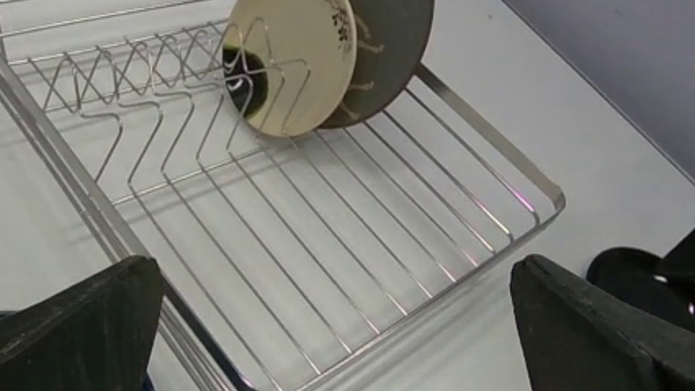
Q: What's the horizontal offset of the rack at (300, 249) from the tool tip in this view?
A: It comes to 1.7 in to the left.
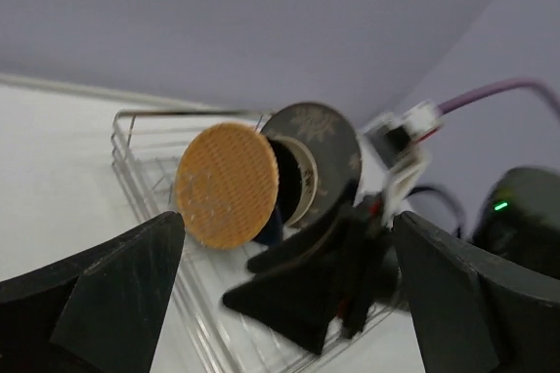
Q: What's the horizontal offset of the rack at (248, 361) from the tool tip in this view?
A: It comes to 2.5 in to the left.
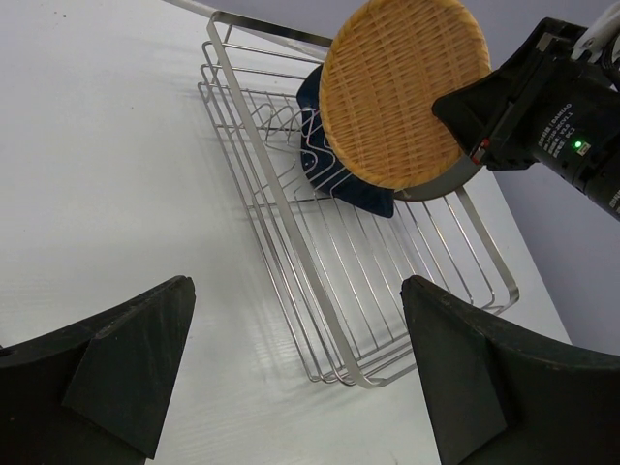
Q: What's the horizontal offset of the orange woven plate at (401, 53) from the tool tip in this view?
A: It comes to 3.5 in to the right.
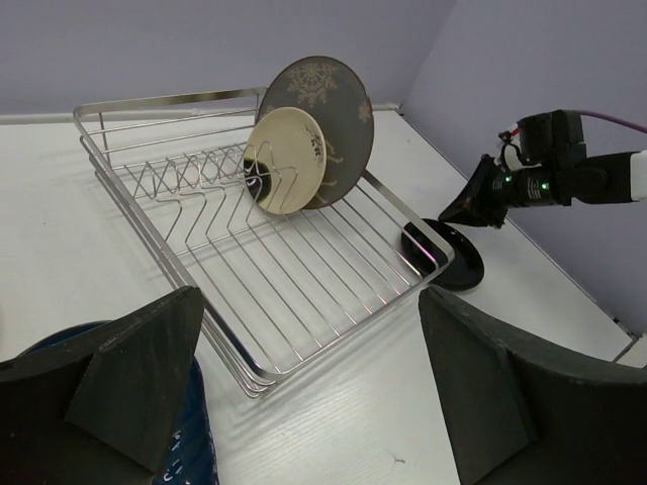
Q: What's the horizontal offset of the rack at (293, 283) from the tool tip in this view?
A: It comes to 1.5 in to the left.
